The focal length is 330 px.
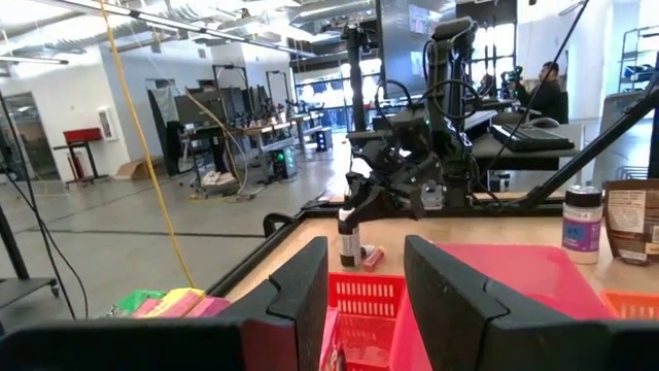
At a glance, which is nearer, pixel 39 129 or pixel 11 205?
pixel 11 205

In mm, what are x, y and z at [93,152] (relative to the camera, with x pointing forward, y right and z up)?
(5889, -4263, 652)

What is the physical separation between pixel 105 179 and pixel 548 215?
7.312 m

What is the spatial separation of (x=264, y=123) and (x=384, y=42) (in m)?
4.421

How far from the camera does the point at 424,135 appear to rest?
1.819 feet

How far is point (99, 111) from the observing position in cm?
566.3

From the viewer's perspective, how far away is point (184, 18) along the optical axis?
4.839 m

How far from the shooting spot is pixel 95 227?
393.8cm

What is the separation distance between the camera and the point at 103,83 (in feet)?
18.280

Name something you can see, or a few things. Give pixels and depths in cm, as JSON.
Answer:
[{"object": "bottle", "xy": [350, 239], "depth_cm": 54.0}]

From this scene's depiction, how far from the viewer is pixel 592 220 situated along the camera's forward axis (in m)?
0.473

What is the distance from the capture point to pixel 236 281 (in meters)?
0.557

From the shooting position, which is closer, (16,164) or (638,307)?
(638,307)

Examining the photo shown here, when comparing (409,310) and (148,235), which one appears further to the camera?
(148,235)

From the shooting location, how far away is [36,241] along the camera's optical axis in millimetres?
3475

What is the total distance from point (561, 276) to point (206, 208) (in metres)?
4.265

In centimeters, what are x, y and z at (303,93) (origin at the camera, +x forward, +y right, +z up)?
(563.8, -49.1, 161.0)

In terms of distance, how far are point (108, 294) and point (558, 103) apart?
3566 mm
